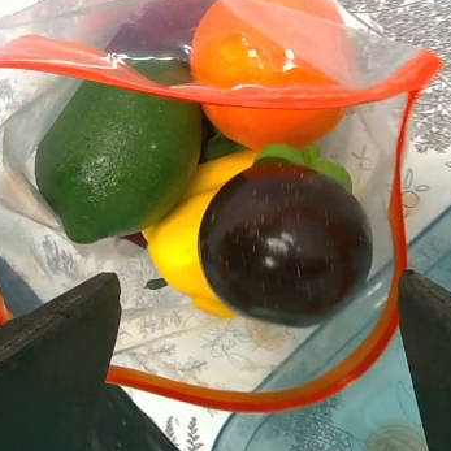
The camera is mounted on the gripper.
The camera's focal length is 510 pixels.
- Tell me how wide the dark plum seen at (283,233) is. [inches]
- 2.5in
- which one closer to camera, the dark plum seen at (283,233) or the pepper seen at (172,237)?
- the dark plum
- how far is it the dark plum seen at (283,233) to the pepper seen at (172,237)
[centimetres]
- 6.7cm
